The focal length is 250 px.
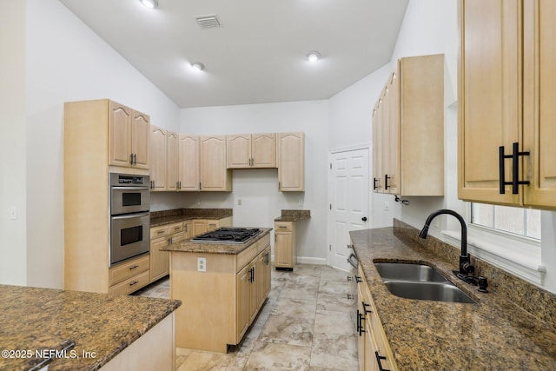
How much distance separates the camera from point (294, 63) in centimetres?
394

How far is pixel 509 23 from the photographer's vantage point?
2.48 feet

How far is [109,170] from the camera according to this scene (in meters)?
2.91

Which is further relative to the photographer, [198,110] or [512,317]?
[198,110]

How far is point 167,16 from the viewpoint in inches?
123

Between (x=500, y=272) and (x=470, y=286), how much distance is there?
0.16 meters

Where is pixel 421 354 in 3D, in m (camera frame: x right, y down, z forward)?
(0.43, 0.50, 0.75)

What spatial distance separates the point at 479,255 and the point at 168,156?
4.54 m

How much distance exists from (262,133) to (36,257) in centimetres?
361

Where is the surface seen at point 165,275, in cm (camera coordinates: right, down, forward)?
(-184, 148, 412)

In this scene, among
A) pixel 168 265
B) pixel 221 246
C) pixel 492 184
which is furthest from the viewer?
pixel 168 265

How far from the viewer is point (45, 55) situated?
8.93ft

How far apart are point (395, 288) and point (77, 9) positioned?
14.4ft

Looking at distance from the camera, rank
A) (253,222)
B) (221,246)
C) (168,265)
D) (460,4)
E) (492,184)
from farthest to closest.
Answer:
1. (253,222)
2. (168,265)
3. (221,246)
4. (460,4)
5. (492,184)

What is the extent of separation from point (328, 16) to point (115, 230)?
11.7 ft

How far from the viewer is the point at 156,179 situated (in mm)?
4262

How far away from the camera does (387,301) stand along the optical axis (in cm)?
112

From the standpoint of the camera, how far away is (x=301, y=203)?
4.97 metres

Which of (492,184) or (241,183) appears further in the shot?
(241,183)

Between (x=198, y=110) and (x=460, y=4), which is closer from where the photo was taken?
(x=460, y=4)

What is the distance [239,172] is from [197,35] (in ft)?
8.33

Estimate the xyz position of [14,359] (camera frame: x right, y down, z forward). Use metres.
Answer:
(-0.68, 0.44, 0.65)

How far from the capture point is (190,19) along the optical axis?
3.15 m
